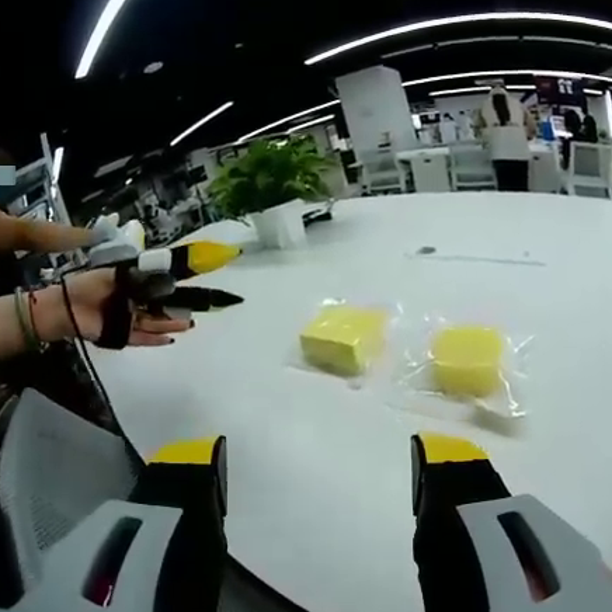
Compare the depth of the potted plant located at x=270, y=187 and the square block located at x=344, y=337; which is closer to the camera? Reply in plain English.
In the comparison between the potted plant located at x=270, y=187 and the square block located at x=344, y=337, the closer to the camera is the square block.
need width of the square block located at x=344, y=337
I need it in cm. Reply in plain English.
The physical width of the square block located at x=344, y=337 comes out to 10.3 cm.
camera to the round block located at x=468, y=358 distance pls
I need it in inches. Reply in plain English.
From the viewpoint of this photo, the round block located at x=468, y=358 is 10.1 in away.
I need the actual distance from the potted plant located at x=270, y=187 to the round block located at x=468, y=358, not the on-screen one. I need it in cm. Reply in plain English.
A straight line from the potted plant located at x=270, y=187 to the round block located at x=468, y=358 would be 66.7 cm long.
